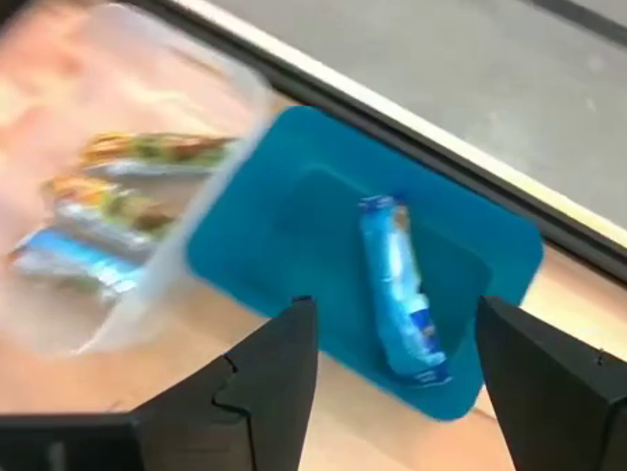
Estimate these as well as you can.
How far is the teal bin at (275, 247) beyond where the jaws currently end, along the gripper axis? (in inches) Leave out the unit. 8.5
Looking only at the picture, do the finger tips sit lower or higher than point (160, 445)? higher
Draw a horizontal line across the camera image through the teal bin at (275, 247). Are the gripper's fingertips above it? no
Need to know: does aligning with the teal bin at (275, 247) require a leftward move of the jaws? yes
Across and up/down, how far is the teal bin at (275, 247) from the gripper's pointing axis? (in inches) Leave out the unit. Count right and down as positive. [-3.0, 2.5]
